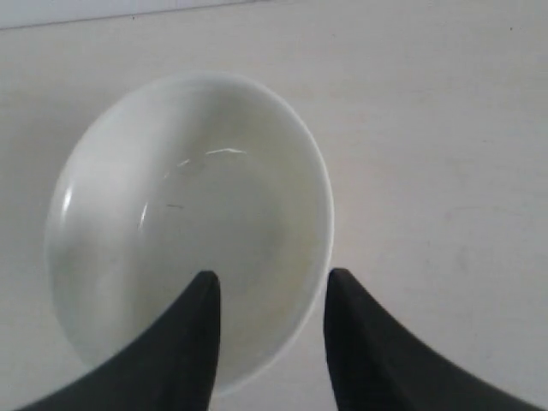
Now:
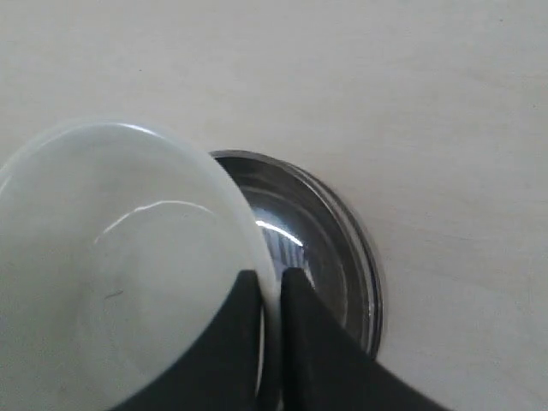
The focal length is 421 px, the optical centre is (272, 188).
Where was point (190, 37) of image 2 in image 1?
[26, 360]
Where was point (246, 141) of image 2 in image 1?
out of view
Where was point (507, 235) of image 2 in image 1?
out of view
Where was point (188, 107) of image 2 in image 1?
out of view
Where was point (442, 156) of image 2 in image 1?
out of view
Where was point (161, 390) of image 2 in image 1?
on the gripper
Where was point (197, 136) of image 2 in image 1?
out of view
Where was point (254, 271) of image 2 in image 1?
on the gripper
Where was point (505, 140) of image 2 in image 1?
out of view
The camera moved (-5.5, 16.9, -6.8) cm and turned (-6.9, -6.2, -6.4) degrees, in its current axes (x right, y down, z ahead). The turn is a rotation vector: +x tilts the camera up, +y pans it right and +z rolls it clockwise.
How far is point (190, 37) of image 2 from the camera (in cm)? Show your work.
Same point in image 1: (26, 360)
Lens distortion: small
Without the rotation = (26, 360) rotated by (6.9, 6.2, 6.4) degrees = (78, 273)
Parallax in y = 273 − 37 = 236 px
Pixels from centre = 273 − 188 = 85 px
Depth = (focal length × move down − pixels from centre × move ahead) / parallax = (421 × 16.9 − 85 × (-6.8)) / 236 = (7114.9 − (-578)) / 236 = 7692.9 / 236 = 32.6 cm
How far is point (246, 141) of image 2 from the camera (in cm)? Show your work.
Same point in image 1: out of view, so can't triangulate
Depth by eye ≈ 29.4 cm
